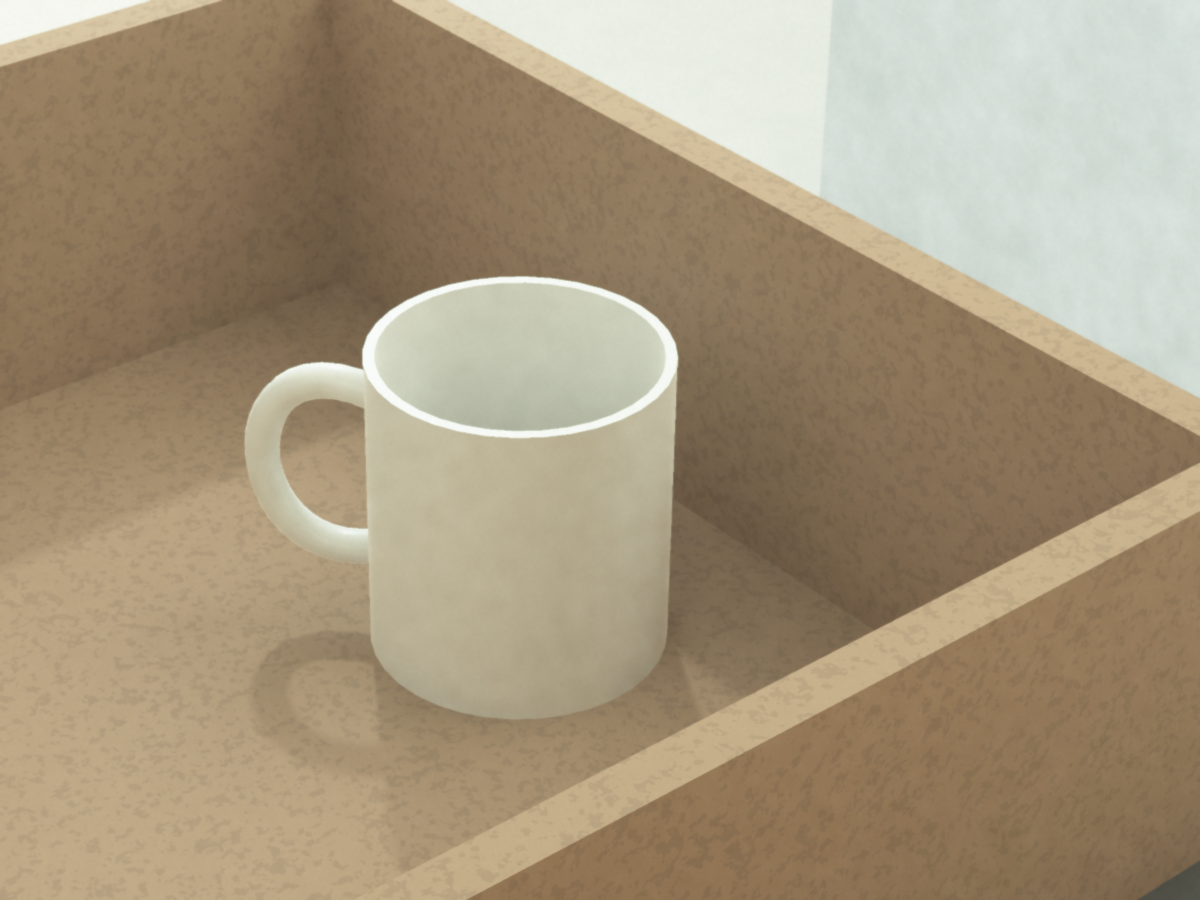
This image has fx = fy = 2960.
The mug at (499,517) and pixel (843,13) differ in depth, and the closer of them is the mug at (499,517).
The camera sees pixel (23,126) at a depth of 35.7in.
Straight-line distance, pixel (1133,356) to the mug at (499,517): 68.2in.
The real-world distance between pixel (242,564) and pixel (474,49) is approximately 6.9in.
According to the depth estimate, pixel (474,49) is 36.0in from the camera.
